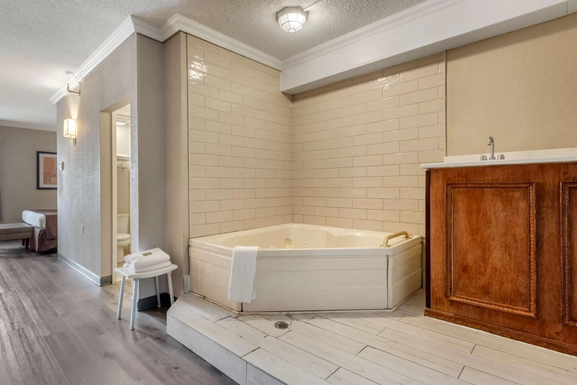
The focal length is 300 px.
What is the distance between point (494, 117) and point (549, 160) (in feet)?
2.89

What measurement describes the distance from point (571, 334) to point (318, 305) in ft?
4.73

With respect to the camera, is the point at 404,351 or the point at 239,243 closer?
the point at 404,351

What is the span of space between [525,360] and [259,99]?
308 cm

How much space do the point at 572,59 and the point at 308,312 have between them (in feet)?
8.38

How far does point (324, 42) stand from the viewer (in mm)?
3031

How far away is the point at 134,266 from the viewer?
2.32 meters

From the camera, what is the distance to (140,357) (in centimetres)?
193

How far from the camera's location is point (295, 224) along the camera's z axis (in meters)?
3.62

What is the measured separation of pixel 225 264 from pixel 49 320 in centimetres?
159

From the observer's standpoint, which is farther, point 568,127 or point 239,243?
point 239,243

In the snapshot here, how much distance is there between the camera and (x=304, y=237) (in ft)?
11.3

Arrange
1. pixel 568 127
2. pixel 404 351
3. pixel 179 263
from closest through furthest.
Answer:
pixel 404 351 < pixel 568 127 < pixel 179 263

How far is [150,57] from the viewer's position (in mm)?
2768

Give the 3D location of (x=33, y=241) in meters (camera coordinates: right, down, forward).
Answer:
(-4.44, 0.85, 5.20)

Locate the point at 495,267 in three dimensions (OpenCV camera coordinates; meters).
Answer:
(1.26, 0.45, 1.81)

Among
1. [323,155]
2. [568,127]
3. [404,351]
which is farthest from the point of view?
[323,155]

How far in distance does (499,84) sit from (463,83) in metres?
0.26

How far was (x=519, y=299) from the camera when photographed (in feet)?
5.71

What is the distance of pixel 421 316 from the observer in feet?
6.95

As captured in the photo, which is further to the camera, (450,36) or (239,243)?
(239,243)

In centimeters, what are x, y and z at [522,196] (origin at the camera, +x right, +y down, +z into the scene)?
(135, 2, 173)

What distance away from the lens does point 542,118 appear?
2.16 meters
